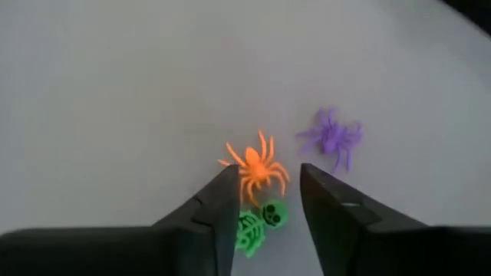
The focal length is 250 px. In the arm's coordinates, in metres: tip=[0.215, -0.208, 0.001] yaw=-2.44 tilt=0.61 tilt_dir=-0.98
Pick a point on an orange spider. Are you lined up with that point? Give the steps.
Orange spider: pixel (256, 171)
Where the gripper would land if lowered straight down: (265, 181)
Offset right in the image ≈ -0.005 m
Offset up in the image ≈ 0.005 m
Image right, in the arm's axes = (cos(yaw), sin(yaw)) = (cos(-2.44), sin(-2.44)) = (-0.764, -0.645)
Image up, in the arm's axes = (-sin(yaw), cos(yaw)) = (0.645, -0.764)
Move = offset right × image right + offset up × image up = -0.005 × (-0.764, -0.645) + 0.005 × (0.645, -0.764) = (0.007, -0.001) m
Goal = tip + move = (0.215, -0.208) + (0.007, -0.001) = (0.222, -0.209) m
Length of the move = √(0.007² + (-0.001)²) = 0.007 m
Lined up (within 0.02 m)? 0.007 < 0.02, so yes
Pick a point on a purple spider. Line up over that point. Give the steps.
Purple spider: pixel (331, 134)
Where the gripper would land if lowered straight down: (265, 181)
Offset right in the image ≈ 0.035 m
Offset up in the image ≈ 0.024 m
Image right, in the arm's axes = (cos(yaw), sin(yaw)) = (cos(-2.44), sin(-2.44)) = (-0.764, -0.645)
Image up, in the arm's axes = (-sin(yaw), cos(yaw)) = (0.645, -0.764)
Move = offset right × image right + offset up × image up = 0.035 × (-0.764, -0.645) + 0.024 × (0.645, -0.764) = (-0.011, -0.041) m
Goal = tip + move = (0.215, -0.208) + (-0.011, -0.041) = (0.204, -0.249) m
Length of the move = √((-0.011)² + (-0.041)²) = 0.042 m
Already lined up (within 0.02 m)? 0.042 ≥ 0.02, so no
